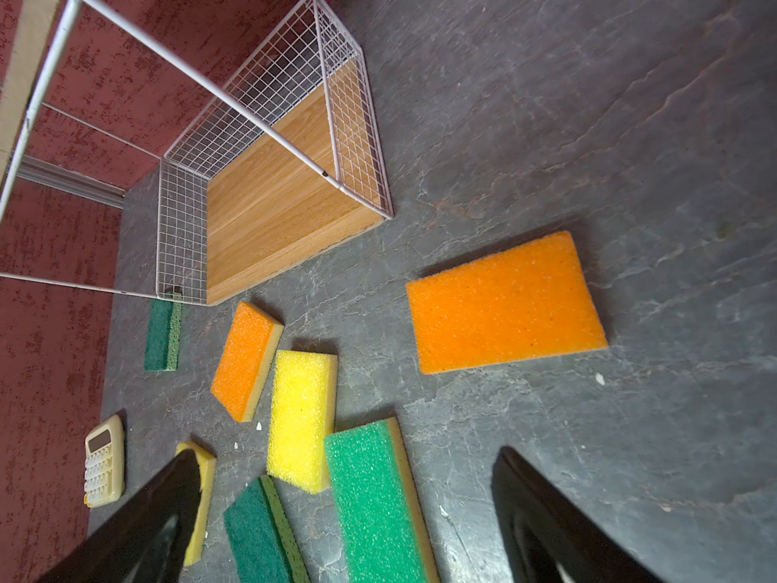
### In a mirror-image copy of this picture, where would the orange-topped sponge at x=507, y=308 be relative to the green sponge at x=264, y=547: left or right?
left

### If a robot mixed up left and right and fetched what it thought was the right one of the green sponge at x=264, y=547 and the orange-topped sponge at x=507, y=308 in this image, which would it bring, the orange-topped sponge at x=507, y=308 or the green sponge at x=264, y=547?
the green sponge

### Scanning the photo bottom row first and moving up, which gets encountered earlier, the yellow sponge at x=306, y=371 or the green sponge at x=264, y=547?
the green sponge

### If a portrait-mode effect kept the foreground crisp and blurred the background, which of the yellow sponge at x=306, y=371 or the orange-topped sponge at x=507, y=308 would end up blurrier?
the yellow sponge

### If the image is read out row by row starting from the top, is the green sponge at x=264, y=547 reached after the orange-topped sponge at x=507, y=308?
yes

